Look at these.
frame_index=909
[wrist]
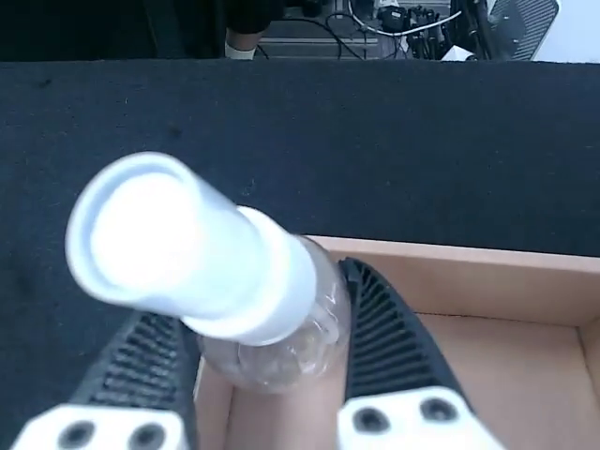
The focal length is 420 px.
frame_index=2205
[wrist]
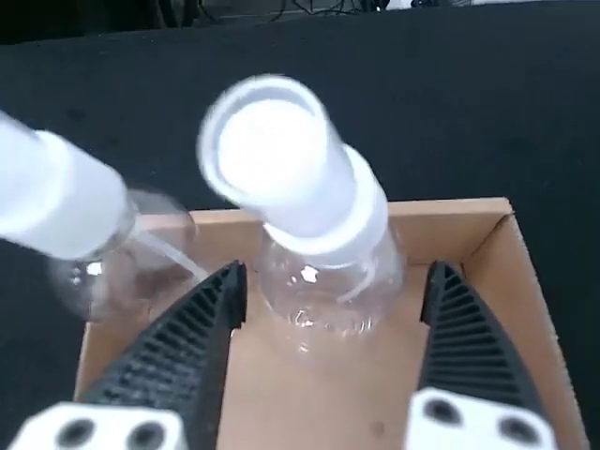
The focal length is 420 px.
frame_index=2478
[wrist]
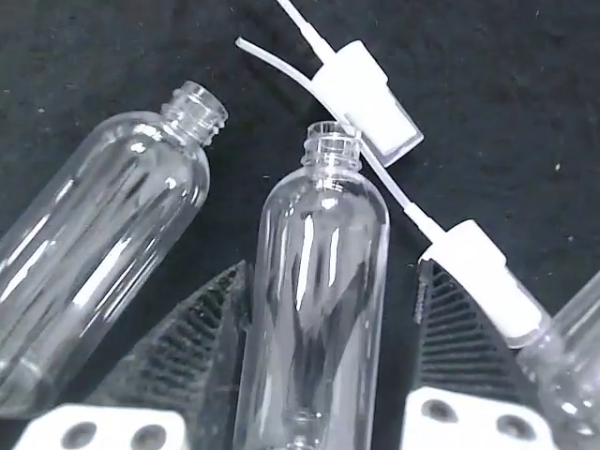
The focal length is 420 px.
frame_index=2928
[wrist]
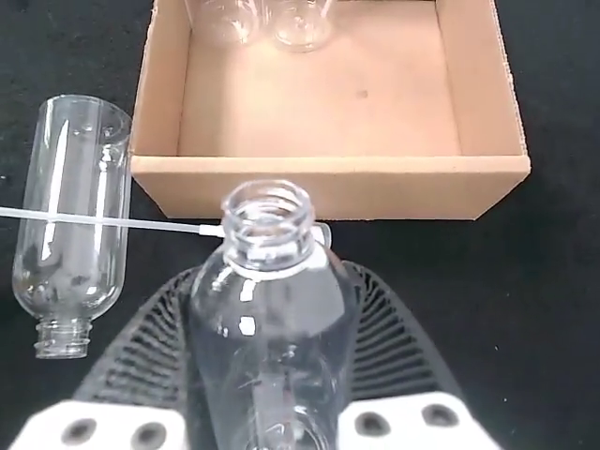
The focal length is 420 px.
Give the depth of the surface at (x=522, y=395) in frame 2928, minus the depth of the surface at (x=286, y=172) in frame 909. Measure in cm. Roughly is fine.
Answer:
-5 centimetres
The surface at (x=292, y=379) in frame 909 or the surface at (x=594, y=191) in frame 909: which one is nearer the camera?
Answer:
The surface at (x=292, y=379) in frame 909
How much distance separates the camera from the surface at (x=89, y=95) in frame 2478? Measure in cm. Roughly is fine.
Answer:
17 centimetres
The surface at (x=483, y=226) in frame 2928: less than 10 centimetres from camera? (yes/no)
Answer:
No
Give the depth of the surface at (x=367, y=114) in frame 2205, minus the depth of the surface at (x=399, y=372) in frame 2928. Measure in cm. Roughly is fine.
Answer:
15 centimetres
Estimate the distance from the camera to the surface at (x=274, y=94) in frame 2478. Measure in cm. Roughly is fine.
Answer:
17 centimetres
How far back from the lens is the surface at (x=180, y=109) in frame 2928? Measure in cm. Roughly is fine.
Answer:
23 centimetres
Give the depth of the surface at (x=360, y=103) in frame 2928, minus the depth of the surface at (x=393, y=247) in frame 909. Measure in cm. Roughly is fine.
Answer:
7 centimetres
